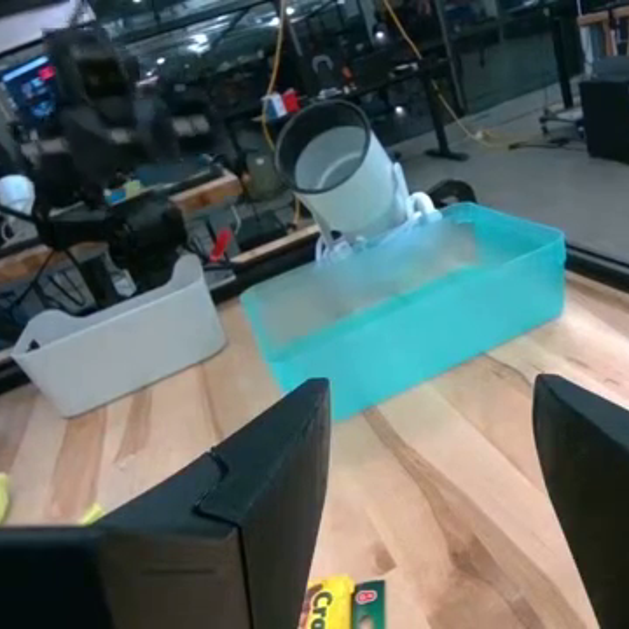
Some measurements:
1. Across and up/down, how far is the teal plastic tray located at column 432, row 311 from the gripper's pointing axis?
In the gripper's frame, pointing the fingers straight at the teal plastic tray located at column 432, row 311 calls for a shift of 1 in to the right and 4 in down.
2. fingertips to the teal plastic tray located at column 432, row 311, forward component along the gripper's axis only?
The fingertips would come level with the teal plastic tray located at column 432, row 311 after a forward move of 12 in.
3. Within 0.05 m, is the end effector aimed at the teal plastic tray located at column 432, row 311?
No.
